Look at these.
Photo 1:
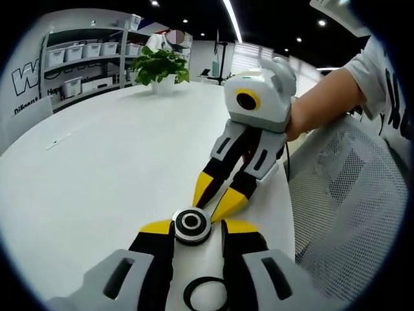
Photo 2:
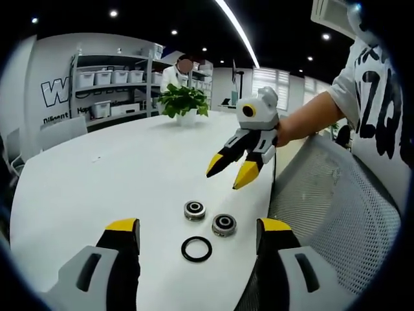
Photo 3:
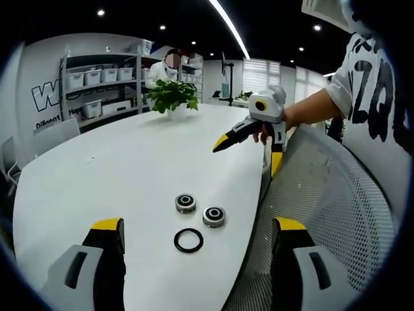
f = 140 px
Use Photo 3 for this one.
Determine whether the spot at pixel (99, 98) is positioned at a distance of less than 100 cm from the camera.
No.

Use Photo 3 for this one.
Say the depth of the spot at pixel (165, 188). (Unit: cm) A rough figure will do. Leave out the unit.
32

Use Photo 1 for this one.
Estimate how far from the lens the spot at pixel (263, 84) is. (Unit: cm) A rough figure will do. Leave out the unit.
11

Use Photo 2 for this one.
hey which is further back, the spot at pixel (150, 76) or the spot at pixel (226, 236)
spot at pixel (150, 76)

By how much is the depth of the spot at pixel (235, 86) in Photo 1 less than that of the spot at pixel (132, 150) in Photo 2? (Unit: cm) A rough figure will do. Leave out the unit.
40

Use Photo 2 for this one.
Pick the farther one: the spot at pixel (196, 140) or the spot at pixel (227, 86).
spot at pixel (227, 86)

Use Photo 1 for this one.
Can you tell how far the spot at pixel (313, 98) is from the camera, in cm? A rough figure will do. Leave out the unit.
17

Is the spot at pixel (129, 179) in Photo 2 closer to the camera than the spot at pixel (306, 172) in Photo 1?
No.

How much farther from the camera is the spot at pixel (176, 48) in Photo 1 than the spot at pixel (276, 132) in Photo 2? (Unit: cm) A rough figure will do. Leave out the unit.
285

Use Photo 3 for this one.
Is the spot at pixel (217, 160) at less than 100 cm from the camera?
Yes.

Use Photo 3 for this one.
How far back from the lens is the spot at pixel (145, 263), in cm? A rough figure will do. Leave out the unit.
15

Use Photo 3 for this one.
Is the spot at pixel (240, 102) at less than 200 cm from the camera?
No.

